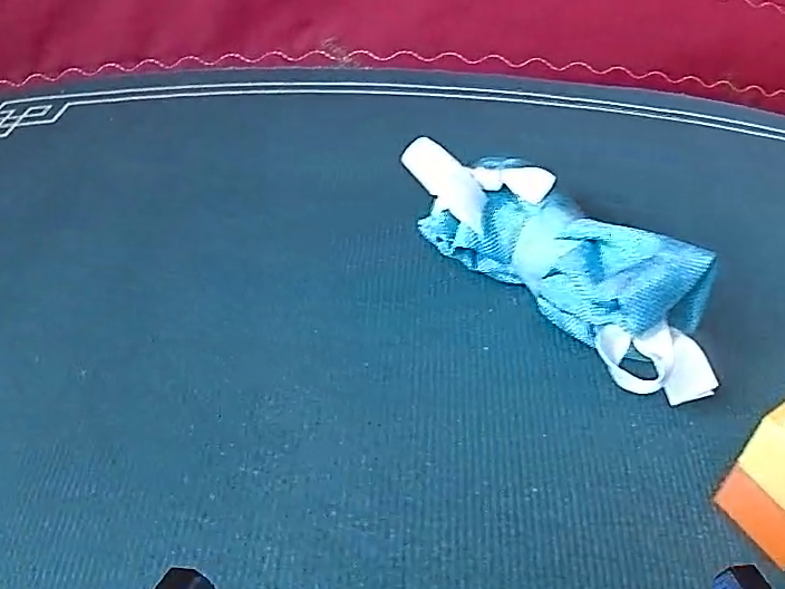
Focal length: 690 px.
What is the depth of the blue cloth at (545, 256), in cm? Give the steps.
Physical size: about 9.4 cm
Endpoints: (431, 210), (699, 318)
Size in the image = sqrt((699 - 431)^2 + (318 - 210)^2) = 289 px
Depth = focal length * physical size / size in the image = 690 * 9.4 / 289 = 22.4 cm
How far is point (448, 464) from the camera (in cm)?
19.3
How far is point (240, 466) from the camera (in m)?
0.185
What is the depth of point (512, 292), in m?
0.248
